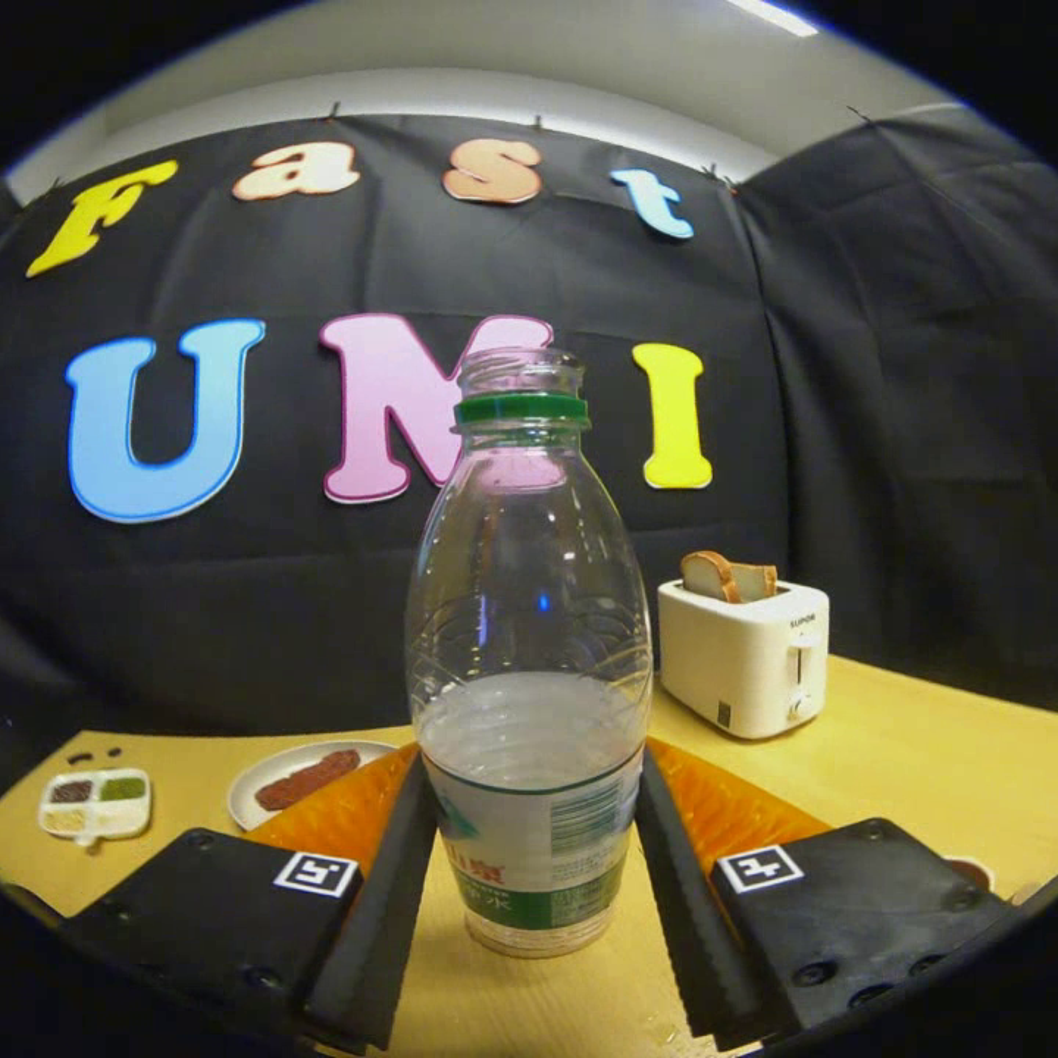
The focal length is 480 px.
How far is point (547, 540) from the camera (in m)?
0.099
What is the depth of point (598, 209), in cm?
72.4
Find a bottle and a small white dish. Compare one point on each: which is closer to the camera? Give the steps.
Bottle: pixel (525, 607), depth ≈ 9.7 cm
Small white dish: pixel (271, 769), depth ≈ 38.5 cm
Comparison: 9.7 < 38.5
Answer: bottle
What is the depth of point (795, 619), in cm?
40.6
